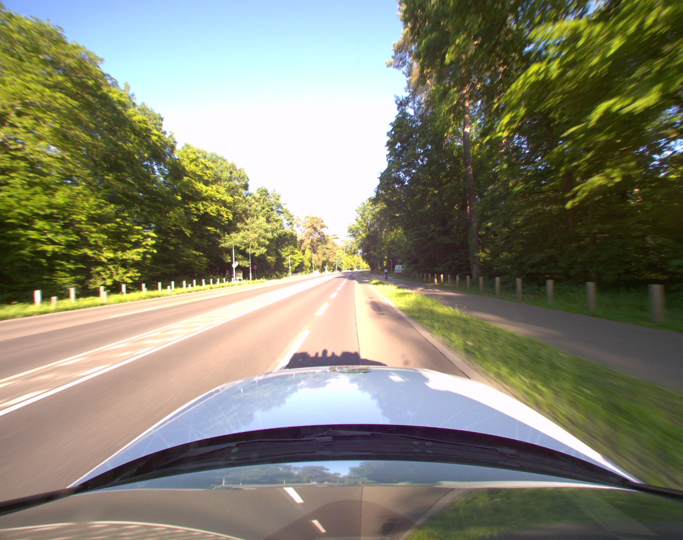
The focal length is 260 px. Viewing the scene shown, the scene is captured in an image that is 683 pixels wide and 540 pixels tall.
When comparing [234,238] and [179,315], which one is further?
[234,238]

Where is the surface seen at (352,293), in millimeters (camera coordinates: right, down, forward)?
(395, 1597, 16452)

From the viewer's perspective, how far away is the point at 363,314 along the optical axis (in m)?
8.65

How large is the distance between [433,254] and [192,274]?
3190 cm

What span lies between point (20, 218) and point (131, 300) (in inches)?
298

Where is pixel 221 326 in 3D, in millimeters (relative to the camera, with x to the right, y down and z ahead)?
(-3511, 1608, 7167)

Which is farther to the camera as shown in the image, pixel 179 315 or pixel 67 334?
pixel 179 315

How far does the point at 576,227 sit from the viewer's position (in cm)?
1182

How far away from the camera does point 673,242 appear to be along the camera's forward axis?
718cm

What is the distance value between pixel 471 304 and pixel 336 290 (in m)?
10.6

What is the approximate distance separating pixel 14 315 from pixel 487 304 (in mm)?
17233

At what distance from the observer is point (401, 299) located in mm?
12630

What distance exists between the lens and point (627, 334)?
17.1 feet

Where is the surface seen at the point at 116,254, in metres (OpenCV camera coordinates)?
(-16.58, -1.02, 18.43)

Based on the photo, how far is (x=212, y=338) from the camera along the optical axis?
5807 millimetres

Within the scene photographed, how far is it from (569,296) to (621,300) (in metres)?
1.83

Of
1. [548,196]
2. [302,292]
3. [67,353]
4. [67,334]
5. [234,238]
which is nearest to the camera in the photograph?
[67,353]

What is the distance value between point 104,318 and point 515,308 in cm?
1395

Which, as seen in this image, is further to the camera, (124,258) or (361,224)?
(361,224)

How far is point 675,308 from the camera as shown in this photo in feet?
22.4

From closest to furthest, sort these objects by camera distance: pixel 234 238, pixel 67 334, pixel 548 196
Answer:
pixel 67 334 → pixel 548 196 → pixel 234 238

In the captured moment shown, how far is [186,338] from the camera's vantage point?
5896 mm

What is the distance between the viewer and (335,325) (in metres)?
6.99
